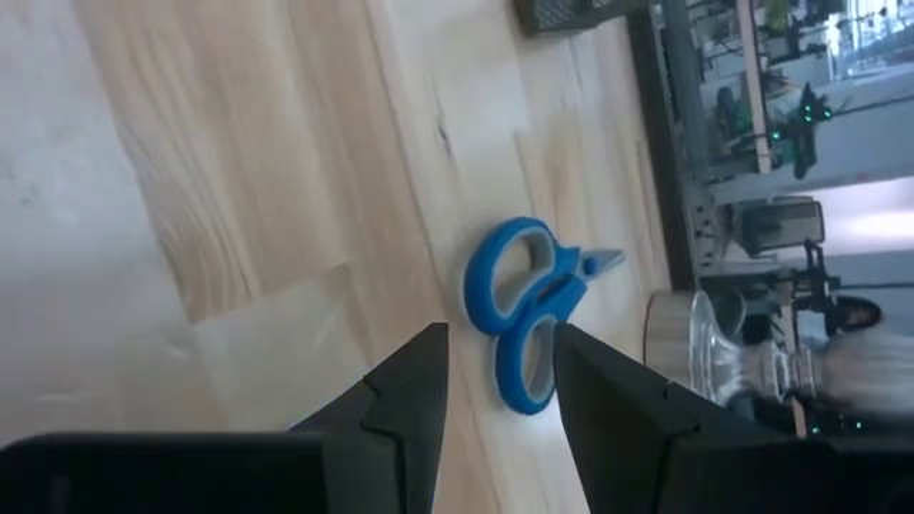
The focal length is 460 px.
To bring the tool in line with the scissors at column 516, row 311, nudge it right.
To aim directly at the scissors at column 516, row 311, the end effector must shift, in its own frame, down.
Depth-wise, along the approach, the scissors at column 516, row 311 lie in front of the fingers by 2.2 inches.
